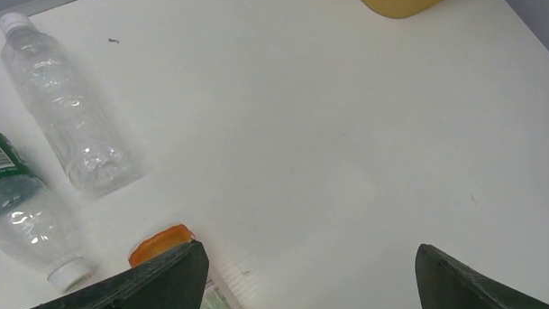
Projected onto the approach axis, the distance from the fingertips to the white cap near 73,273 comes to 9.4 centimetres.
With respect to the fingers, the white cap near 73,273 is located on the left.
